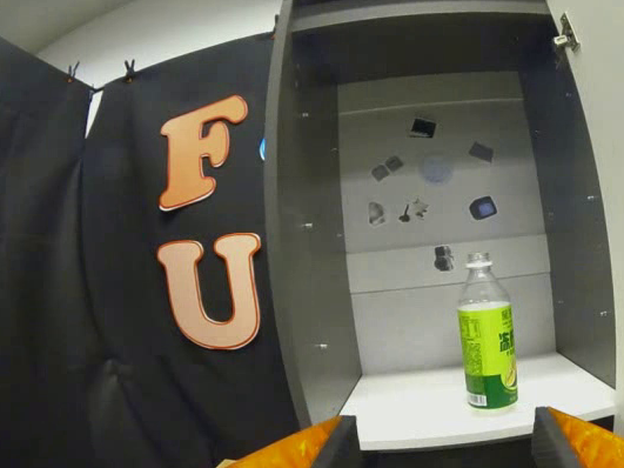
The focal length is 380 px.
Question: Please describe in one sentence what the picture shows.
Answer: The picture shows an open grey cabinet holding a clear plastic bottle with a green label on its white shelf, beside a black curtain bearing the orange letters F and U, with parts of an orange and black gripper at the bottom edge.

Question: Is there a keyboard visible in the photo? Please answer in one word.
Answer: No

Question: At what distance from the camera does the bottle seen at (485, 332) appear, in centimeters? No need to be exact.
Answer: 35 centimeters

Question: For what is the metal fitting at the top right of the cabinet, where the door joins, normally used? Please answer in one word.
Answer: Hinging

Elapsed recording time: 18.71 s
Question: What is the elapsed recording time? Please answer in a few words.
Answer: 18.71 seconds

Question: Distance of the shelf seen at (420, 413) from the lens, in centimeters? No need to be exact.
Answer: 39 centimeters

